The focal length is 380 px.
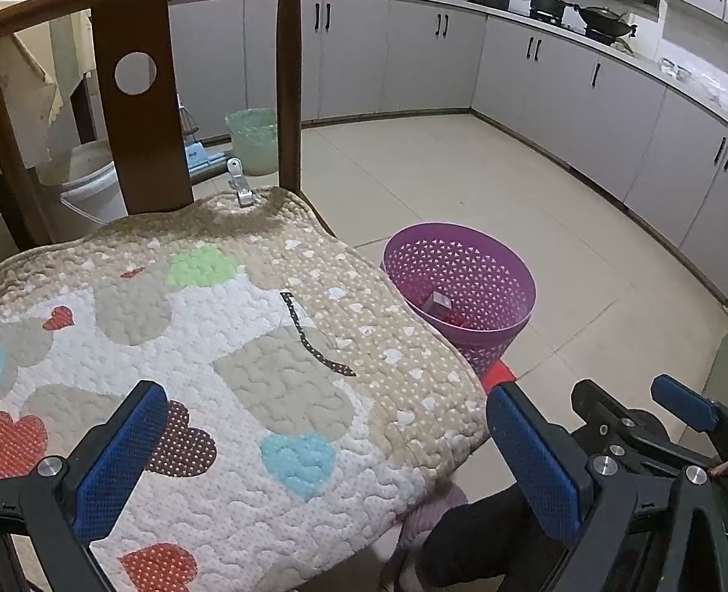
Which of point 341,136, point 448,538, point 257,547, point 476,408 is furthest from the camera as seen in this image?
point 341,136

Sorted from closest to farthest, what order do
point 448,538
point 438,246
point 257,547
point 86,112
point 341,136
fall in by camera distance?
point 257,547 → point 448,538 → point 438,246 → point 86,112 → point 341,136

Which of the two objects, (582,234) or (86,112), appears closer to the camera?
(86,112)

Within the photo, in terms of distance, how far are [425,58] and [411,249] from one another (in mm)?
1828

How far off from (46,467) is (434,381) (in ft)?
1.00

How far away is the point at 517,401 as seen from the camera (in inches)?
4.07

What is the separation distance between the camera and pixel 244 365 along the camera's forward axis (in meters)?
0.33

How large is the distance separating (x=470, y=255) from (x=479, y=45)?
2100 mm

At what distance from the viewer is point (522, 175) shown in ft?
5.63

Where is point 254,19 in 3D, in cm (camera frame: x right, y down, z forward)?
(-43.9, -117.1, 123.9)

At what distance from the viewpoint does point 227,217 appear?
1.572 ft

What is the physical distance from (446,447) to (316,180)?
1286 millimetres

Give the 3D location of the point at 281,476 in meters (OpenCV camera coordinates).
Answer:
(-0.060, 0.138, 0.259)

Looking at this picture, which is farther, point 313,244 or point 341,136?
point 341,136

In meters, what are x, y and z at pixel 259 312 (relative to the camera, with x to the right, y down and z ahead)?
(-0.106, 0.017, 0.372)

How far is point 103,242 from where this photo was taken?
404 millimetres

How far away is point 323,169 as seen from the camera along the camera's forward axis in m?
1.50

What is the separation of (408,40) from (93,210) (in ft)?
5.76

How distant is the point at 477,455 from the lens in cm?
72.5

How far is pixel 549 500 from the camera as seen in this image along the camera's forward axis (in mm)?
76

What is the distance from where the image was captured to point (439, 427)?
12.12 inches

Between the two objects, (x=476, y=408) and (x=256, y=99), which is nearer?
(x=476, y=408)

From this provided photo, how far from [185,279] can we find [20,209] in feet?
0.80
